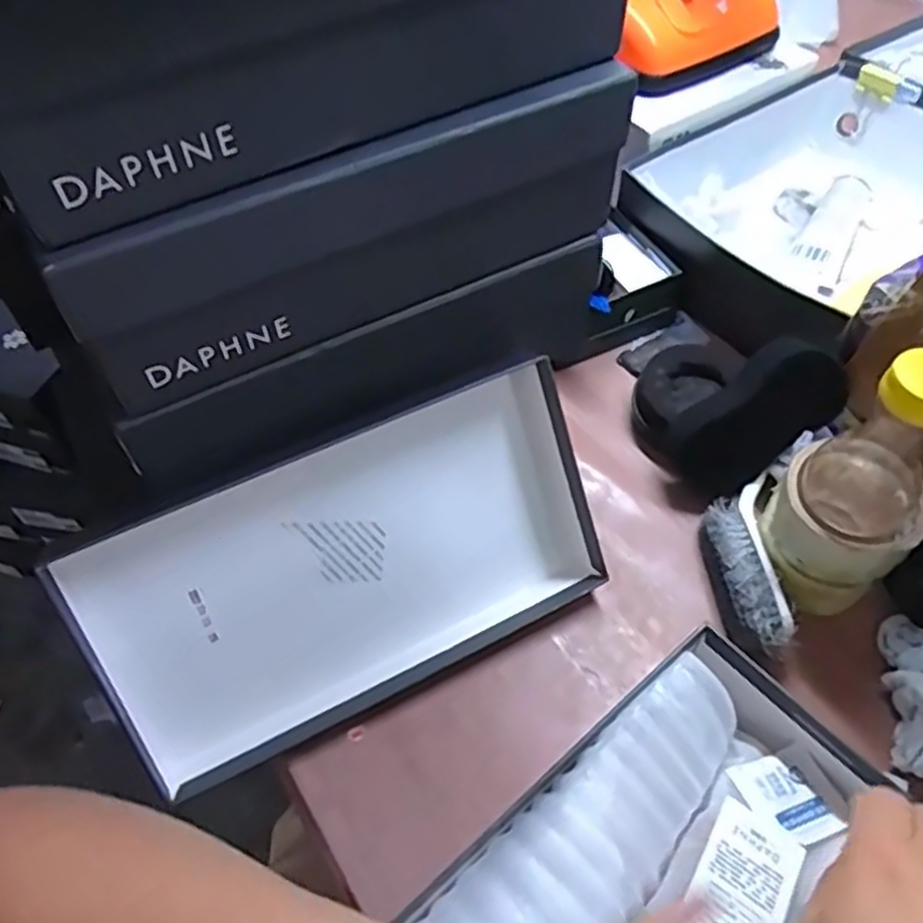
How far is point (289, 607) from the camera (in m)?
0.441
